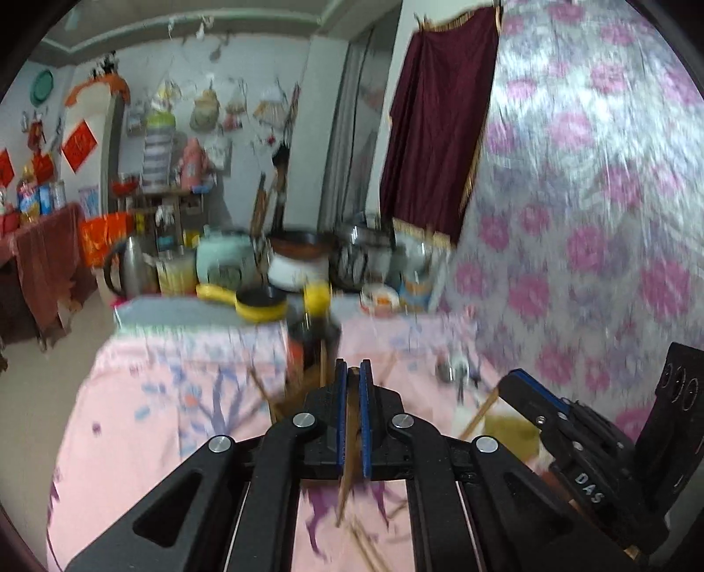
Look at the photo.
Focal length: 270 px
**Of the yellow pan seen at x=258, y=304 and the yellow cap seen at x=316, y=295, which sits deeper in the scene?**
The yellow pan sits farther back.

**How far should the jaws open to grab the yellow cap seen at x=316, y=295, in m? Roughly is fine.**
Probably around 0.03 metres.

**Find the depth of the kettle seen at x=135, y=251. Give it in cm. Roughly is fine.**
The camera is 69 centimetres from the kettle seen at x=135, y=251.

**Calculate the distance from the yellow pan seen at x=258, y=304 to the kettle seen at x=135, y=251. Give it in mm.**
Close to 507 millimetres.

